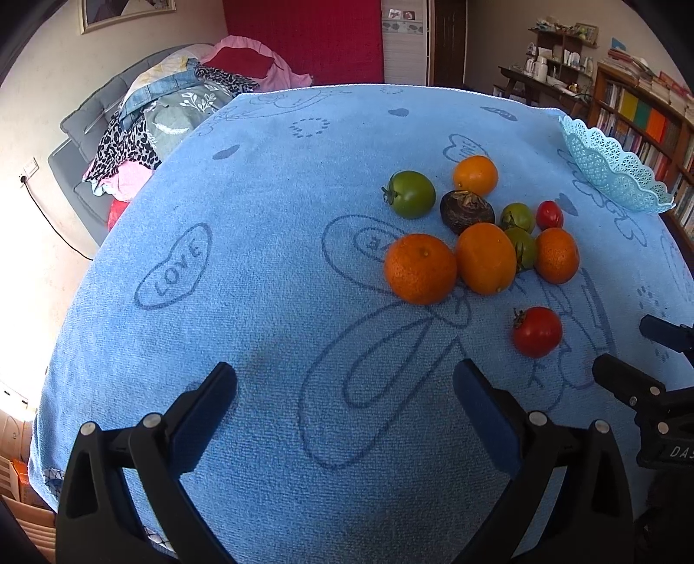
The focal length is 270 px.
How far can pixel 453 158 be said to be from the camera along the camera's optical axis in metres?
0.236

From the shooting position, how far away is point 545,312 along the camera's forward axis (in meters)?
0.111

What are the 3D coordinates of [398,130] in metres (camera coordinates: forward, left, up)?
(0.273, -0.064, 0.185)

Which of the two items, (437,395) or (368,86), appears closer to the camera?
(437,395)

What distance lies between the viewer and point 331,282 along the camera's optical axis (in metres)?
0.153

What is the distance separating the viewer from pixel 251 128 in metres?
0.302

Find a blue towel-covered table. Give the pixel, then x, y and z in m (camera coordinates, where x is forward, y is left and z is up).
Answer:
[260,303], at (0.146, 0.047, -0.009)

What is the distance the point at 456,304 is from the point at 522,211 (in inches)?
3.63

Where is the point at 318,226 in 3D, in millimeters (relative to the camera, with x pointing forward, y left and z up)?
(179, 17, 42)

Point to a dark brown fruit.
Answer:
(467, 211)

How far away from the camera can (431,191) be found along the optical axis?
17.0cm

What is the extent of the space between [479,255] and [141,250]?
253 mm

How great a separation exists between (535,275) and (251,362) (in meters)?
0.187

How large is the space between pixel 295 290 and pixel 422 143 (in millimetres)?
221

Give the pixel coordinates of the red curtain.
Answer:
(302, 39)

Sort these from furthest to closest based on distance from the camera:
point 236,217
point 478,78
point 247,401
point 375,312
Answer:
1. point 478,78
2. point 236,217
3. point 375,312
4. point 247,401

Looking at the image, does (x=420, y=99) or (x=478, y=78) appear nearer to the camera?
(x=420, y=99)

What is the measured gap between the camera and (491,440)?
0.224 feet

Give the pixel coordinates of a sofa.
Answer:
(73,172)

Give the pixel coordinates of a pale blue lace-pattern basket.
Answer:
(617, 172)

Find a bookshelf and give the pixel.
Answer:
(650, 126)

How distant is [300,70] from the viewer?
2.242 m

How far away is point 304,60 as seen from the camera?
2137 millimetres
